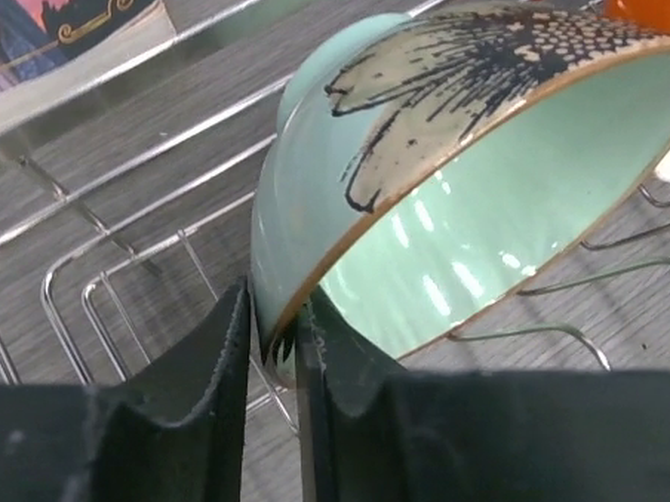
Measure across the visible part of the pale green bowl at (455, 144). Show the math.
True size ≈ 8.6 cm
Opposite edges: (253, 272), (638, 28)
Size in pixels = √((638 - 253)² + (272 - 28)²) = 456 px
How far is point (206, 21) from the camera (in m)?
0.202
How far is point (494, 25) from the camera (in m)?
0.108
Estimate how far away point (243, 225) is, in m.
0.229
